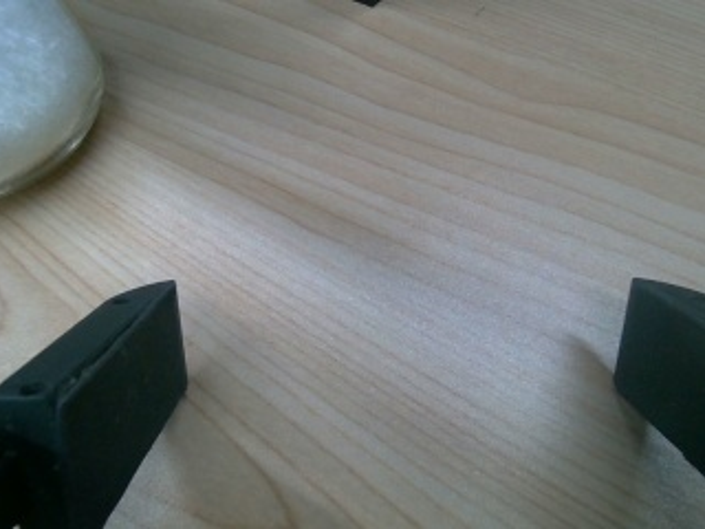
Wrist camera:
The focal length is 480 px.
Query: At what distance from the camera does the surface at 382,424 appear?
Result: 12.4 cm
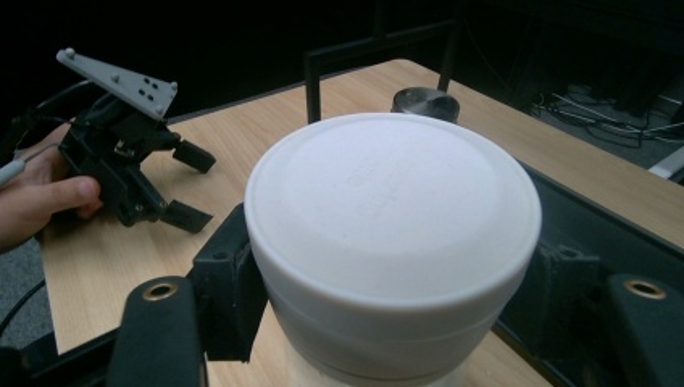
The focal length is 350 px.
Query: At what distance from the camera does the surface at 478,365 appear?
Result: 24.0 cm
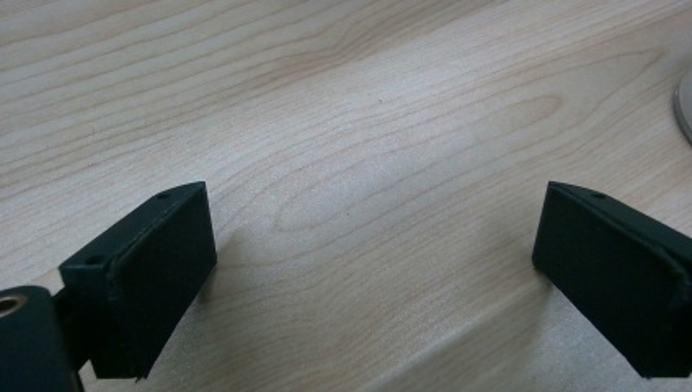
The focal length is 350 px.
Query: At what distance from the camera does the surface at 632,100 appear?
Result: 16.8 cm
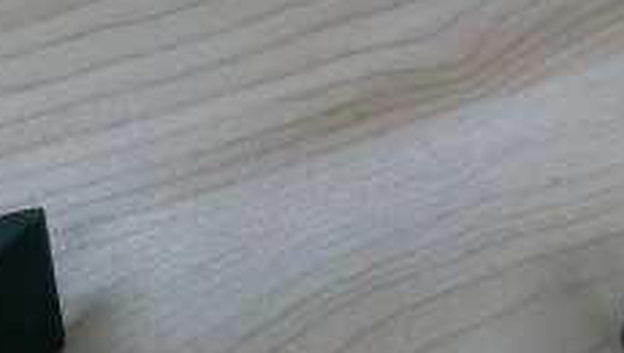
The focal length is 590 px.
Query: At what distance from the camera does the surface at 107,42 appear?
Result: 16.6 cm
